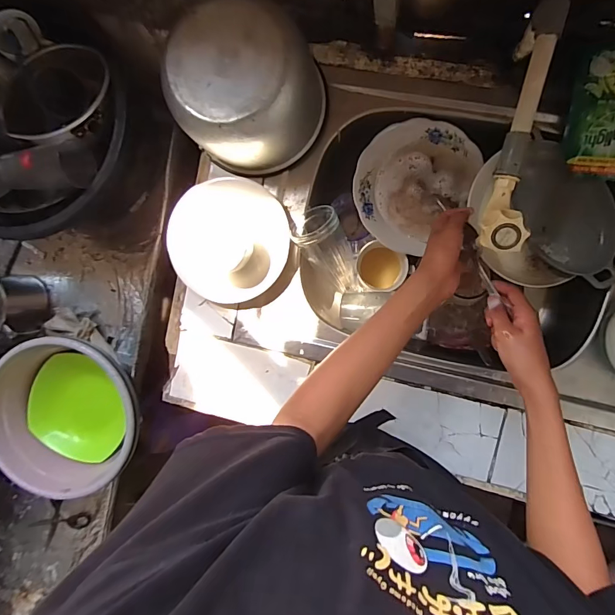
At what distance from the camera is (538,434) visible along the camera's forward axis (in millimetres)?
443

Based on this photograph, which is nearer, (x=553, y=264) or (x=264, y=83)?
(x=264, y=83)

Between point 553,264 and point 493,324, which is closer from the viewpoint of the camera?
point 493,324

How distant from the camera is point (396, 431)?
0.601 m

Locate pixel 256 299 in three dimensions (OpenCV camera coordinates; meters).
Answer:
(-0.081, -0.015, 0.644)

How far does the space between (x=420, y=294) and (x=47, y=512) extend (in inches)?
39.63

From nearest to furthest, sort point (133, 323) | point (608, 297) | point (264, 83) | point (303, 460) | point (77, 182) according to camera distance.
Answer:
point (303, 460), point (264, 83), point (608, 297), point (77, 182), point (133, 323)

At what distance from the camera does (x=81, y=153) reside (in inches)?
25.61

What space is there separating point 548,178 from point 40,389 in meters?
1.049

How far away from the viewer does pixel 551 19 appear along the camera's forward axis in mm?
445

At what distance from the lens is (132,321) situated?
2.864 ft

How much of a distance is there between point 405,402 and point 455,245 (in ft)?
0.836

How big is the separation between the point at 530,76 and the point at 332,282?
0.420 metres

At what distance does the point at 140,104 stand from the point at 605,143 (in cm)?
79.0

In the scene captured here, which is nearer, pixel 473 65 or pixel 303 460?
pixel 303 460

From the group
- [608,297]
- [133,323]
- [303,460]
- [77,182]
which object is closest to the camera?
[303,460]

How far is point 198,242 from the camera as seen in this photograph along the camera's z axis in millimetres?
643

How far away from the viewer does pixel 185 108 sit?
519 millimetres

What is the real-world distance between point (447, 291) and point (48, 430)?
0.883 m

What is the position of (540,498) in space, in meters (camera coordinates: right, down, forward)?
(0.258, 0.209, 0.427)

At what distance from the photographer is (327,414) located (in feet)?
1.329

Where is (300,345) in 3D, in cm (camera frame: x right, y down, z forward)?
(-0.9, 6.0, 63.6)

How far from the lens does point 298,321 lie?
2.131 feet
